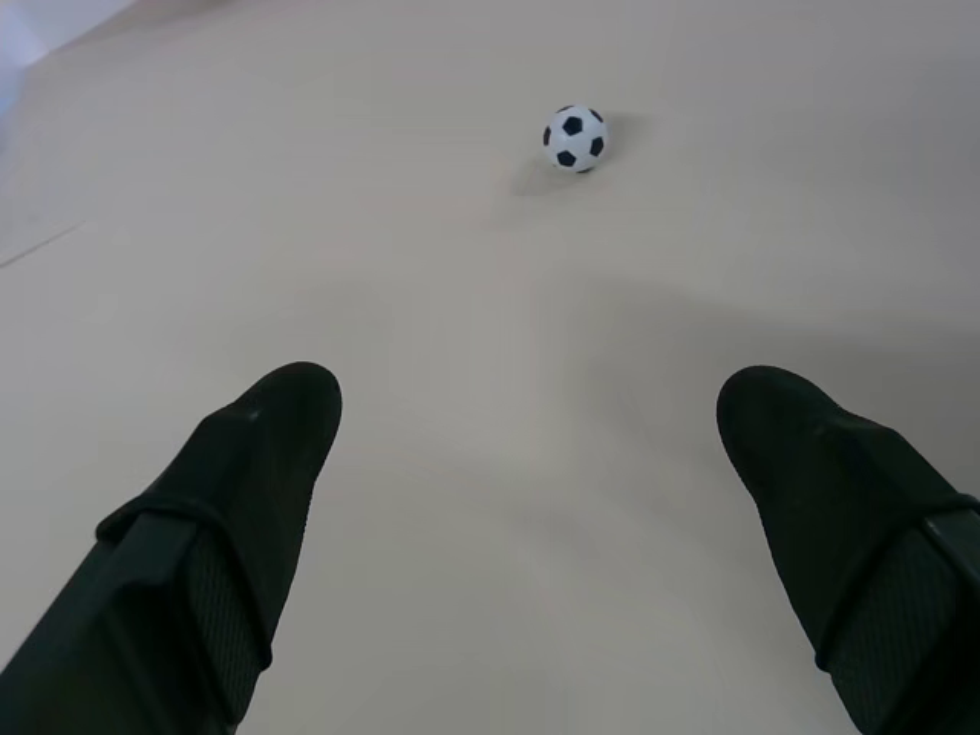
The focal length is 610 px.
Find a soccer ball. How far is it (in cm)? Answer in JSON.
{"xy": [576, 137], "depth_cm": 23.1}
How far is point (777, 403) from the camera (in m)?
0.09
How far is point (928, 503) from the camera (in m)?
0.06
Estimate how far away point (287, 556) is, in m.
0.08
